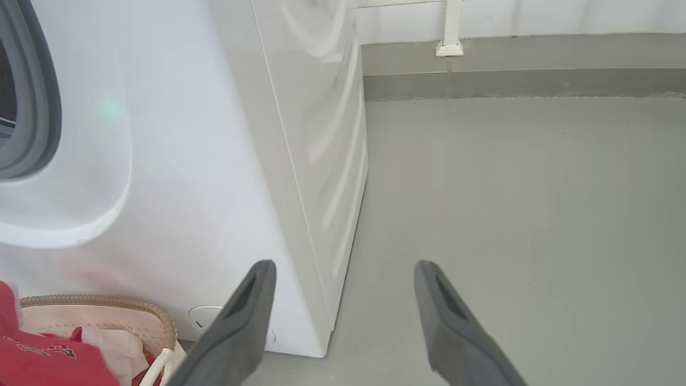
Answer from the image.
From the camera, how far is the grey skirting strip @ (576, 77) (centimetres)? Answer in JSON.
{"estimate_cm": 82.5}

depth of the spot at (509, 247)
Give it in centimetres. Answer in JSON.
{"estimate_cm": 51.8}

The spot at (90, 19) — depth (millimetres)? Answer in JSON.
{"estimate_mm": 194}

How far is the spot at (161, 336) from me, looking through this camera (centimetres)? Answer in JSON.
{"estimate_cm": 36.7}

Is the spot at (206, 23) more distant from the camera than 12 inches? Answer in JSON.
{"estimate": false}

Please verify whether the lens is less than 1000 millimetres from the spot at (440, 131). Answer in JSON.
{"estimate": true}

